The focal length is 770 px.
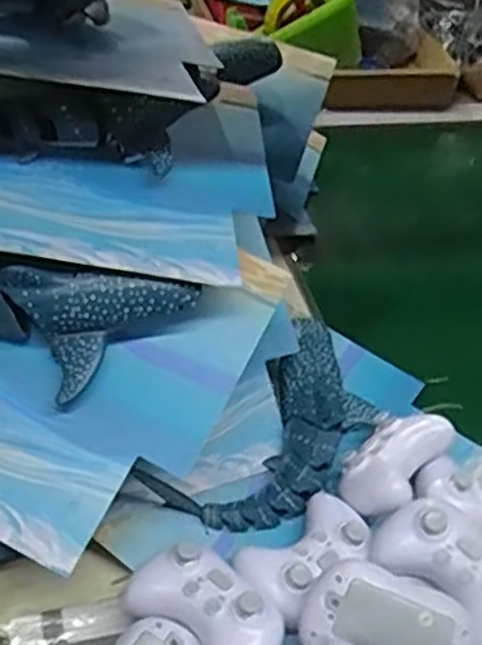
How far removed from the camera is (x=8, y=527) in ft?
1.626

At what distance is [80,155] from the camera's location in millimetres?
592

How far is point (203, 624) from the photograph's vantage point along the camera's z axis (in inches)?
20.50

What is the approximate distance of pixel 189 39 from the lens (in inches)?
29.08

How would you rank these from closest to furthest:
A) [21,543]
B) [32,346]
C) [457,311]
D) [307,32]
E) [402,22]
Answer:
[21,543]
[32,346]
[307,32]
[402,22]
[457,311]

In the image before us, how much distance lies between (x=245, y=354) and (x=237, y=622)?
0.608 feet

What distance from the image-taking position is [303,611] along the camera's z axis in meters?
0.540

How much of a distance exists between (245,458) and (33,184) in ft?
0.939

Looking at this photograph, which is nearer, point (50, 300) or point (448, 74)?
point (50, 300)

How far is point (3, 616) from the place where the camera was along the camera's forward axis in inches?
22.01

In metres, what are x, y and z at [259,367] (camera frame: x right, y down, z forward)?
(0.017, 0.040, 0.691)

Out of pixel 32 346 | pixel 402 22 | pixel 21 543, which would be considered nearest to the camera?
pixel 21 543

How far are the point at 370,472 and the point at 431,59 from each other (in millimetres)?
963

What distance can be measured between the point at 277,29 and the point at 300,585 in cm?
89.0

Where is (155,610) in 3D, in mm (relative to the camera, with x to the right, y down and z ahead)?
(-59, 198, 530)

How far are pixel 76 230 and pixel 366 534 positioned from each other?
31.1 centimetres

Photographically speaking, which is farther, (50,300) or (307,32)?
(307,32)

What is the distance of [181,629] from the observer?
522mm

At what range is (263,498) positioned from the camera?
623 mm

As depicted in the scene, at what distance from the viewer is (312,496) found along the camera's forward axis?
639 mm

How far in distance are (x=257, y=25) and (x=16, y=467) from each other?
90.9cm

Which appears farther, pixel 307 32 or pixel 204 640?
pixel 307 32

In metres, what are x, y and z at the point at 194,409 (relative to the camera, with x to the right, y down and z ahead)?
(-0.033, 0.062, 0.548)
